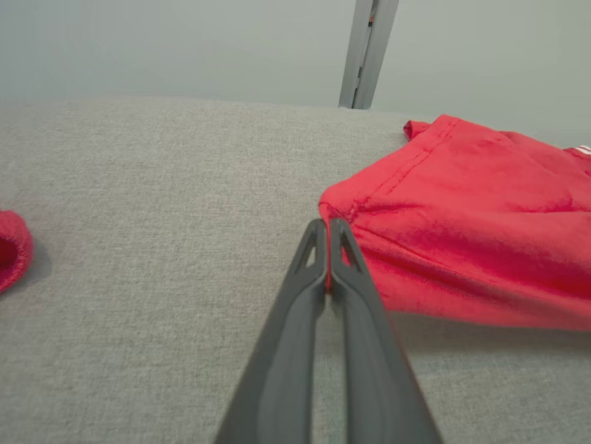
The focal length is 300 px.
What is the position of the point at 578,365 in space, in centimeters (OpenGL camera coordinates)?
(15.8, -8.1, -15.3)

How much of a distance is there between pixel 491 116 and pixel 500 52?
0.501ft

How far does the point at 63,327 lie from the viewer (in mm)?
152

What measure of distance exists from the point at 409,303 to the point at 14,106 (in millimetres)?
406

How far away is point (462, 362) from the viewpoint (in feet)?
0.497

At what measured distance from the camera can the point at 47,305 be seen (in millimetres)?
159

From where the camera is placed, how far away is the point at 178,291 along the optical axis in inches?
6.64

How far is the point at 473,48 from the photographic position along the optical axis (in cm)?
57.6

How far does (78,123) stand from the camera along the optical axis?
0.283 m

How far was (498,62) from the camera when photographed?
599 mm

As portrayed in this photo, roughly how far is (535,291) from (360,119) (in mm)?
247

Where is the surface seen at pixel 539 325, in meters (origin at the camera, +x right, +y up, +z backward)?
(0.129, -0.055, -0.148)

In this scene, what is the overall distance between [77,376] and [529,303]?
21.6cm

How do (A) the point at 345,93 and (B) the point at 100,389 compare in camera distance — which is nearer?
(B) the point at 100,389

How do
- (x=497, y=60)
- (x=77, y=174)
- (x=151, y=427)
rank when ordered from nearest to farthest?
(x=151, y=427)
(x=77, y=174)
(x=497, y=60)

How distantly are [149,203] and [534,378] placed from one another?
25.2 centimetres

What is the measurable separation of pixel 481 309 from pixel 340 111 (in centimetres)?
27.7

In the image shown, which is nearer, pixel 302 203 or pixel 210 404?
pixel 210 404

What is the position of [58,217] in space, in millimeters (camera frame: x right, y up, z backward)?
(-150, 3, -199)

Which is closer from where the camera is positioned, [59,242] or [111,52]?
[59,242]

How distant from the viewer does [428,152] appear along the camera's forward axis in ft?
0.763

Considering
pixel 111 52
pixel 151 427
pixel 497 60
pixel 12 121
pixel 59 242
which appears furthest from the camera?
pixel 497 60

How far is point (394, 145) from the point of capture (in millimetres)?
291
